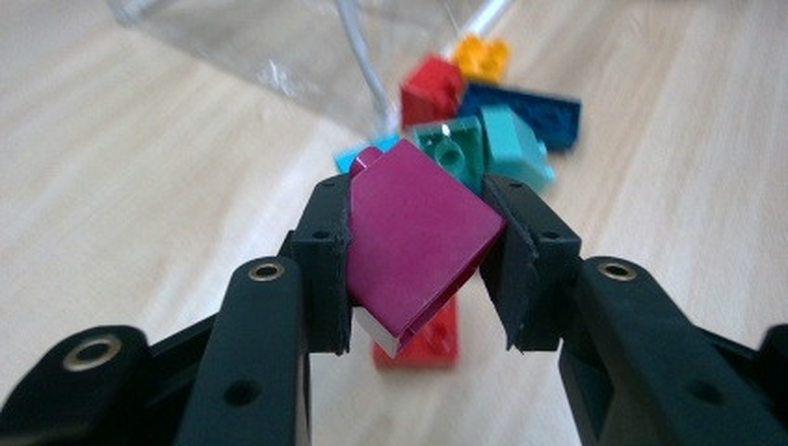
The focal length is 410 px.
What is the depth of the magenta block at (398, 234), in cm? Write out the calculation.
Actual size ≈ 3.8 cm
Endpoints: (350, 292), (448, 175)
Apparent size = √((448 − 350)² + (292 − 175)²) = 153 px
Distance = focal length × actual size ÷ apparent size = 410 × 3.8 ÷ 153 = 10.2 cm
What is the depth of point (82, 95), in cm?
26.5
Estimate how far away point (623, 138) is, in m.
0.224
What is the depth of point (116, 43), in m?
0.296
